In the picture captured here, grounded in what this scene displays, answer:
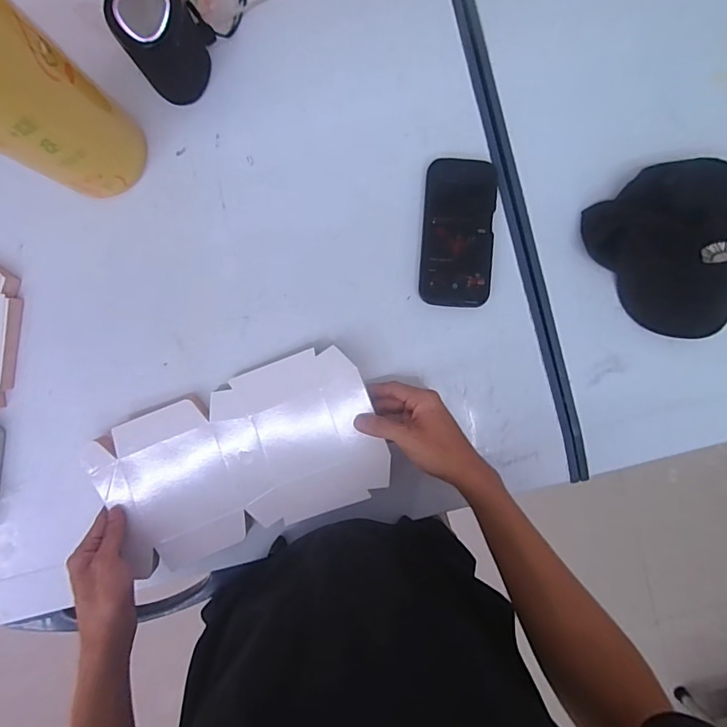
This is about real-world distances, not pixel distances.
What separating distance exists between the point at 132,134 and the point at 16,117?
0.161 metres

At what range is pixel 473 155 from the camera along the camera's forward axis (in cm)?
51.4

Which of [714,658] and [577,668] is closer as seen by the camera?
[577,668]

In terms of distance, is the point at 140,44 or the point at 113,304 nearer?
the point at 140,44

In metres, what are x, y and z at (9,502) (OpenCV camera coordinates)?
(-0.434, 0.169, 0.534)

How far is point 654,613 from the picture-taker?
157.4 centimetres

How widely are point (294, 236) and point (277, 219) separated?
0.029 meters

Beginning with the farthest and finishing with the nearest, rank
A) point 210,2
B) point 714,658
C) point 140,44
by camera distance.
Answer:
point 714,658 → point 210,2 → point 140,44

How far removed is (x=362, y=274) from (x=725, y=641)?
5.873 feet

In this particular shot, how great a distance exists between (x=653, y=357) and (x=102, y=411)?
0.673 meters

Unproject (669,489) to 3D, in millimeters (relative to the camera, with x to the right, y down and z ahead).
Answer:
(1004, 409, 1564)

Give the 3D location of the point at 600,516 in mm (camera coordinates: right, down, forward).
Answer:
(808, 519, 1620)

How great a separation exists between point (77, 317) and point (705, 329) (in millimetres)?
747

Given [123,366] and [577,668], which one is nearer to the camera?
[577,668]

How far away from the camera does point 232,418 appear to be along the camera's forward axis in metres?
0.513

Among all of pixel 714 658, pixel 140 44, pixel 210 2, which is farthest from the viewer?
pixel 714 658

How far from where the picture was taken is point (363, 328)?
532 mm

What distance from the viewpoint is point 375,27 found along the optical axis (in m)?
0.504

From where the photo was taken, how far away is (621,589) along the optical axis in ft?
5.211

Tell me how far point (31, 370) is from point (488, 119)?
24.41 inches

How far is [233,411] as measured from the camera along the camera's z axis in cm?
51.3

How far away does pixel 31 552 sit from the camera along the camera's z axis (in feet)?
1.803

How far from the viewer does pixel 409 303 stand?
0.529 meters
